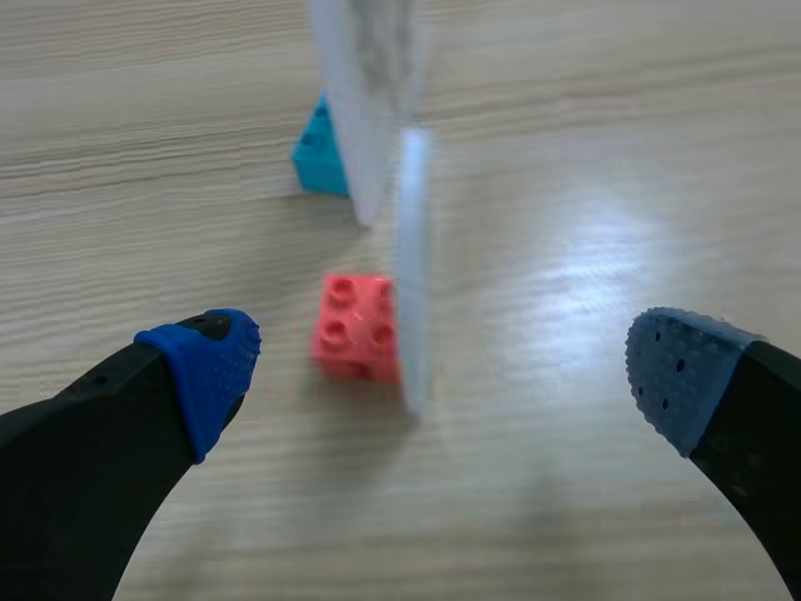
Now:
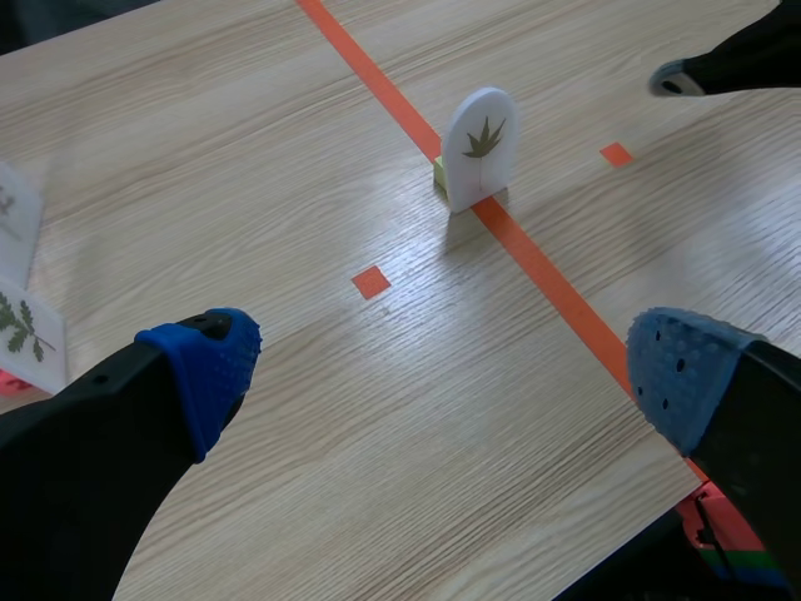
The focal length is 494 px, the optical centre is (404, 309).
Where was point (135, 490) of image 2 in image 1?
on the gripper
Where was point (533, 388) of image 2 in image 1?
out of view
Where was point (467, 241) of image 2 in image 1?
out of view
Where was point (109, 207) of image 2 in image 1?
[518, 123]
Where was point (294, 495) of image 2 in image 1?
out of view
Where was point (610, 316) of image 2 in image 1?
out of view
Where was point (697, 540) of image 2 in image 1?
out of view
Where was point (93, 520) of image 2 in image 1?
on the gripper
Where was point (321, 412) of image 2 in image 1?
out of view
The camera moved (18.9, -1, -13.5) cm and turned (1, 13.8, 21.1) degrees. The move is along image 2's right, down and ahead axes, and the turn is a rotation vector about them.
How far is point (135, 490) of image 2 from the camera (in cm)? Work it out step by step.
Match in image 1: it moves with the camera, so can't triangulate
Estimated depth ≈ 7.9 cm
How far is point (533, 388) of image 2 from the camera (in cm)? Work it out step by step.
Match in image 1: out of view, so can't triangulate
Estimated depth ≈ 29.9 cm
